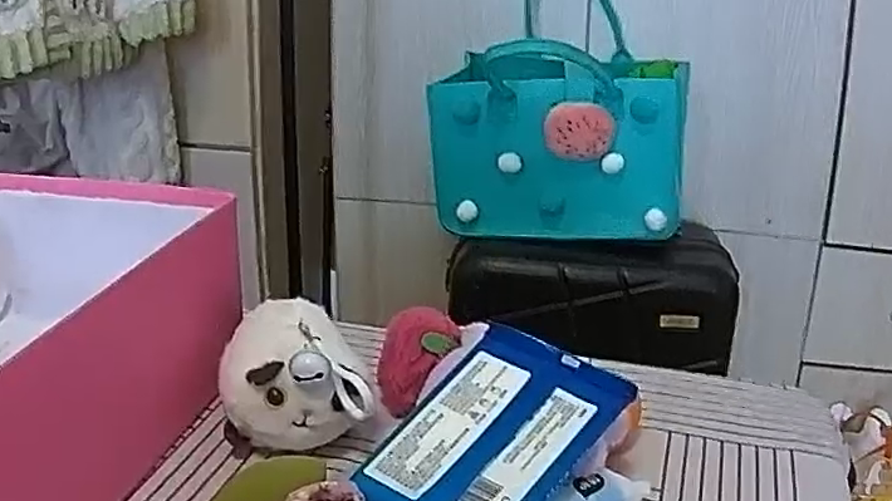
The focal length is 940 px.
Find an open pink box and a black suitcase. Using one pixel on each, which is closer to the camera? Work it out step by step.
Open pink box: at (58, 403), depth ≈ 35.9 cm
Black suitcase: at (592, 290), depth ≈ 104.6 cm
Depths: 35.9 < 104.6
Closer: open pink box
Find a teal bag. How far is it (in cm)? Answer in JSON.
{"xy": [554, 152], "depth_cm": 102.4}
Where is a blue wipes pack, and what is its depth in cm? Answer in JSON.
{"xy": [498, 466], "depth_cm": 38.9}
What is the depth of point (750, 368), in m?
1.292
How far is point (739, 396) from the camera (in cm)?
53.9
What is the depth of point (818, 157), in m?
1.146
